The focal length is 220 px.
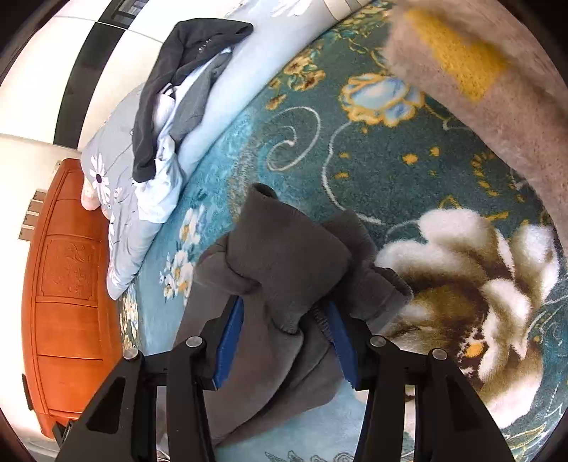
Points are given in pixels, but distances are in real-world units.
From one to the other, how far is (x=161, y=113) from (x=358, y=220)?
1.371 feet

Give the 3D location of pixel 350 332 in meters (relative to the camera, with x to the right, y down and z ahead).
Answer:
(0.029, 0.037, 0.083)

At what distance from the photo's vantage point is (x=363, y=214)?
0.15m

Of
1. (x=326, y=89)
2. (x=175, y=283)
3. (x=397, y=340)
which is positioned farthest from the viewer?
(x=175, y=283)

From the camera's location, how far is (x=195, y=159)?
1.137 feet

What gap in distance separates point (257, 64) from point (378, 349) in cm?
36.1

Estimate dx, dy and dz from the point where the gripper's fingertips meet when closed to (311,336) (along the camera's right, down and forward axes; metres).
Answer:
(0.017, 0.022, 0.000)

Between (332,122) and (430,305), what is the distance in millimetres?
177

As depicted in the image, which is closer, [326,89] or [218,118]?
[326,89]

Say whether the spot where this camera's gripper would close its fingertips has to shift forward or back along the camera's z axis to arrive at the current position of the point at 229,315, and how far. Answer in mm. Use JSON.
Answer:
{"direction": "back", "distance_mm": 32}

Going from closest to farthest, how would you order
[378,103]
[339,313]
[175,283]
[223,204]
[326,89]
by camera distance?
1. [339,313]
2. [378,103]
3. [326,89]
4. [223,204]
5. [175,283]

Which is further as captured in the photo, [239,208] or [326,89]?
[239,208]

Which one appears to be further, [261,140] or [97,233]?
[97,233]

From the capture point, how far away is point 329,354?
127 millimetres

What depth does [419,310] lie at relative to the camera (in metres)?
0.11

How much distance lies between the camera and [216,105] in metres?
0.29

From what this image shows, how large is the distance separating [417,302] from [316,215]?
10.5cm

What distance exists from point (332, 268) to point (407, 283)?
0.178ft

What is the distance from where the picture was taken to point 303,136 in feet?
0.67

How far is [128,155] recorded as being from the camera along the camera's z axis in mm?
693

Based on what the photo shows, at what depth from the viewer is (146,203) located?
0.38m

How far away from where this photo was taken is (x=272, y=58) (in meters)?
0.23

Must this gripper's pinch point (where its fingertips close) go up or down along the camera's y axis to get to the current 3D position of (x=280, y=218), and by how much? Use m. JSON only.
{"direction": "up", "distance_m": 0.052}

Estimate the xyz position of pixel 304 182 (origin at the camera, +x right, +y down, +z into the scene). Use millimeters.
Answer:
(20, -56, 195)

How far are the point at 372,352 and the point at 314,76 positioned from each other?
0.28 meters

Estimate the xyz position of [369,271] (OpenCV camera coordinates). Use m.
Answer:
(0.047, 0.015, 0.111)

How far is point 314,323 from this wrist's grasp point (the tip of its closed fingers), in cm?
2.3
